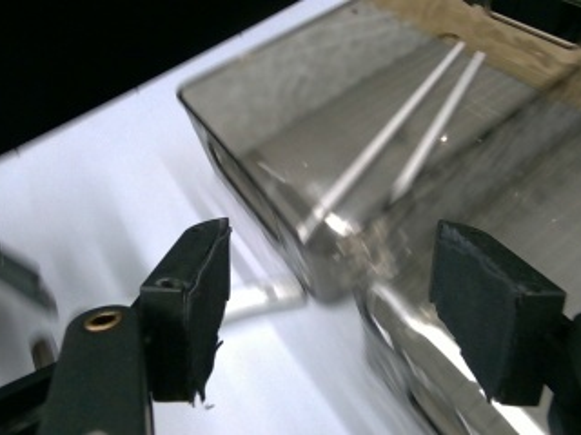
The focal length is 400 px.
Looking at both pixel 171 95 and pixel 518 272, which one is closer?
pixel 518 272

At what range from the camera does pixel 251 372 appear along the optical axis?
224 mm

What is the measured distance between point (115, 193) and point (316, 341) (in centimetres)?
20.7

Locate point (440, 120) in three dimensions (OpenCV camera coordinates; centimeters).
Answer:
(11.6, -7.5, 30.4)

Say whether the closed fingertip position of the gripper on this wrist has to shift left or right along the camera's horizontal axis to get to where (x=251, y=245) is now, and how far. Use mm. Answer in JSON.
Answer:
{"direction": "left", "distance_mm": 36}

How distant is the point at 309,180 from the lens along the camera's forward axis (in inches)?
11.53

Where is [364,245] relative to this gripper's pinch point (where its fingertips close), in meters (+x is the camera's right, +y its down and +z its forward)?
(0.026, 0.007, 0.078)

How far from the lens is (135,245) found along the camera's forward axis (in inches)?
11.38

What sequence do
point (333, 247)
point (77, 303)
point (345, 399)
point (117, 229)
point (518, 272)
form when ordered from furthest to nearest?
1. point (117, 229)
2. point (77, 303)
3. point (345, 399)
4. point (333, 247)
5. point (518, 272)

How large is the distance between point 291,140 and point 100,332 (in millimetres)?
271

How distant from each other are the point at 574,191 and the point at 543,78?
0.107m

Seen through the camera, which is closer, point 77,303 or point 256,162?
point 77,303

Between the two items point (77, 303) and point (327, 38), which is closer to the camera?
point (77, 303)

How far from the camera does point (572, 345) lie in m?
0.062

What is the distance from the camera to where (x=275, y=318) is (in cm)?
24.0

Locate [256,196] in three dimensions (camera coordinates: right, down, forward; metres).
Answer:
(-0.018, -0.011, 0.209)

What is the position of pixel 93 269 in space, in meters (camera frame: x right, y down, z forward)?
(-0.142, 0.037, 0.284)

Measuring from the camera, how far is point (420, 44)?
0.363 m

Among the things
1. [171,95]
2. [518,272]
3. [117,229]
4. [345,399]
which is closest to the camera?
[518,272]

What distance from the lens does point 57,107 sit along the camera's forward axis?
0.560 meters

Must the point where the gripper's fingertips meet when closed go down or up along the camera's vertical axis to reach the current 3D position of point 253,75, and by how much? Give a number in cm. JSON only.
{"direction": "up", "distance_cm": 10.9}

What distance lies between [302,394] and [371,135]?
0.638 feet

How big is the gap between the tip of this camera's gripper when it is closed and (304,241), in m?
0.065

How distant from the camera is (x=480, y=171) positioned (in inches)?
8.45

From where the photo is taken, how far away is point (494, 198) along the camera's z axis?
0.250m

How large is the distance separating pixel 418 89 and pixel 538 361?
0.297 meters

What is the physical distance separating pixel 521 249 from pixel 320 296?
0.126 meters
